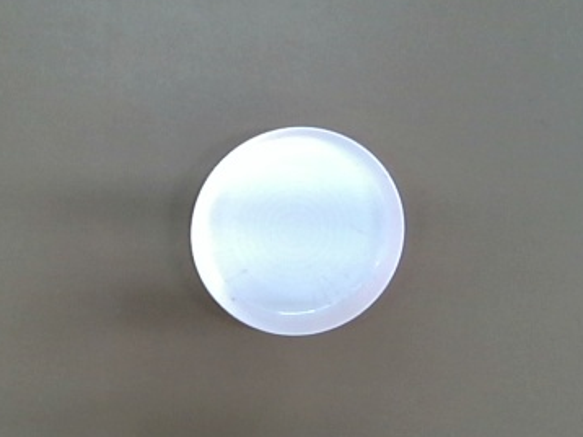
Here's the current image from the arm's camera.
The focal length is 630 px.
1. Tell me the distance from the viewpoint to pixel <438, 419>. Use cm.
62.7 cm
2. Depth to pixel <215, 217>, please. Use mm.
557 mm
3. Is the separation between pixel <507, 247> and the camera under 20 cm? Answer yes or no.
no
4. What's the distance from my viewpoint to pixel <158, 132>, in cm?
53.9 cm
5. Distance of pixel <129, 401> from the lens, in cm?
58.3 cm
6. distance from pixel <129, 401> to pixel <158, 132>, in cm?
25.6 cm
